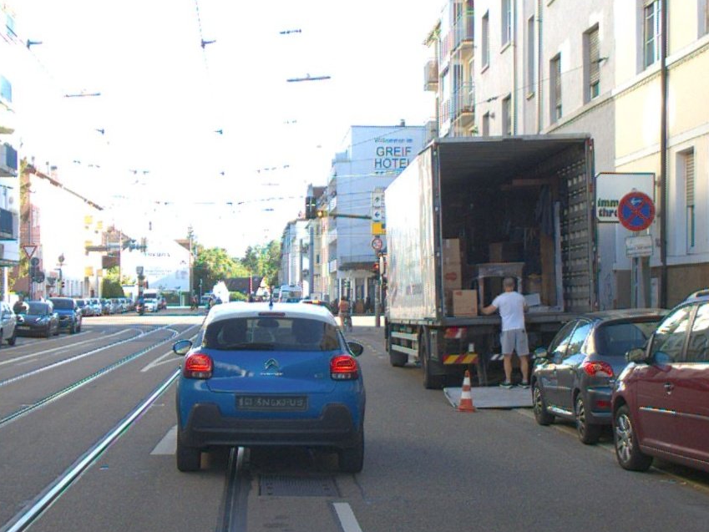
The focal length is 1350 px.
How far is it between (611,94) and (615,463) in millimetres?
16828

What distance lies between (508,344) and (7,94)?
42.6 metres

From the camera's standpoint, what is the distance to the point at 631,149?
27562mm

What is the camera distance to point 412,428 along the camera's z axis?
53.9 feet

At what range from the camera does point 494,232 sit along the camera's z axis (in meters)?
28.0

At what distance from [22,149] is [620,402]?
60859 mm

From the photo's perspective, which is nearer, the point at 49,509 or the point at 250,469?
the point at 49,509

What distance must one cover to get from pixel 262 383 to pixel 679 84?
15267 millimetres

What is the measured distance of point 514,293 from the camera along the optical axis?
2168 centimetres

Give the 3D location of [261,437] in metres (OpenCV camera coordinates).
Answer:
(-0.78, 1.37, 11.30)

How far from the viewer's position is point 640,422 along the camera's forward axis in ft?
41.5

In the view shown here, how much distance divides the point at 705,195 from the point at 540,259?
345cm

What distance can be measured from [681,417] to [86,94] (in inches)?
1672

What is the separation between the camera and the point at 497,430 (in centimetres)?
1637

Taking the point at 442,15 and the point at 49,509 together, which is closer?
the point at 49,509

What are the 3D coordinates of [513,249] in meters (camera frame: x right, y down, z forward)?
(2.90, -0.29, 24.93)

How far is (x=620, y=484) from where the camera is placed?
11.6 m

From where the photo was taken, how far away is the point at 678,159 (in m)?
24.6

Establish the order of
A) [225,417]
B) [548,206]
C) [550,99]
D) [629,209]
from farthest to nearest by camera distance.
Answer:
1. [550,99]
2. [548,206]
3. [629,209]
4. [225,417]

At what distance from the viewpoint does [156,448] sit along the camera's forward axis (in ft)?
44.7

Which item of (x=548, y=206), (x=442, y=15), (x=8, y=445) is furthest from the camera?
(x=442, y=15)

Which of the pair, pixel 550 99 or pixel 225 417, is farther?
pixel 550 99

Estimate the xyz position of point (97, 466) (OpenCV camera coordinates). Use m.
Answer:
(-2.38, 1.77, 12.35)
